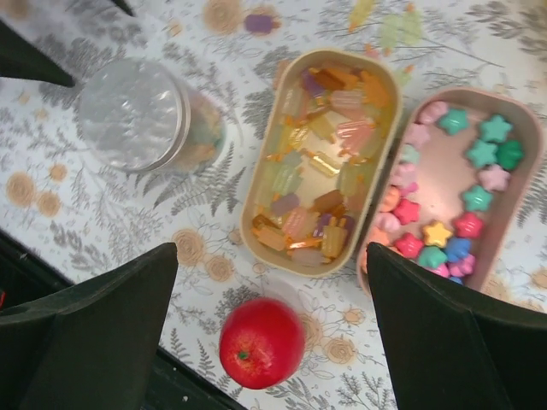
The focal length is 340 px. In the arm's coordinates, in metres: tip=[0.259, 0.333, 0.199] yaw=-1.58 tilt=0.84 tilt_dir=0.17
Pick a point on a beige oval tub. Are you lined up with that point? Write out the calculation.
Beige oval tub: at (320, 162)
Spot straight below the gripper: (308, 220)
Offset right in the image ≈ 0.012 m
Offset up in the image ≈ 0.054 m
Image right, in the arm's axes = (cos(yaw), sin(yaw)) = (cos(-1.58), sin(-1.58)) = (-0.009, -1.000)
Image up, in the arm's axes = (-sin(yaw), cos(yaw)) = (1.000, -0.009)
Move = offset right × image right + offset up × image up = 0.012 × (-0.009, -1.000) + 0.054 × (1.000, -0.009) = (0.054, -0.012) m
New position = tip + move = (0.259, 0.333) + (0.054, -0.012) = (0.313, 0.321) m
Length of the move = √(0.054² + (-0.012)²) = 0.055 m
Lined up (within 0.02 m)? 0.055 ≥ 0.02, so no
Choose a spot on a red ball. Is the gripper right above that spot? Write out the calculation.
Red ball: at (261, 342)
Spot straight below the gripper: (308, 220)
Offset right in the image ≈ -0.033 m
Offset up in the image ≈ -0.097 m
Image right, in the arm's axes = (cos(yaw), sin(yaw)) = (cos(-1.58), sin(-1.58)) = (-0.009, -1.000)
Image up, in the arm's axes = (-sin(yaw), cos(yaw)) = (1.000, -0.009)
Move = offset right × image right + offset up × image up = -0.033 × (-0.009, -1.000) + (-0.097) × (1.000, -0.009) = (-0.097, 0.034) m
New position = tip + move = (0.259, 0.333) + (-0.097, 0.034) = (0.162, 0.367) m
Length of the move = √((-0.097)² + 0.034²) = 0.103 m
Lined up (within 0.02 m)? 0.103 ≥ 0.02, so no
